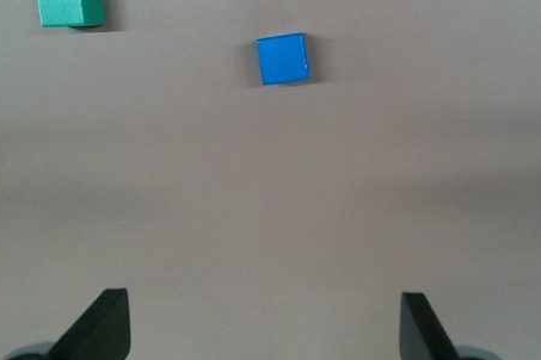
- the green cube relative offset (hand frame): Left 230 millimetres, up 162 millimetres and forward 346 millimetres
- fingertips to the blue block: 365 millimetres
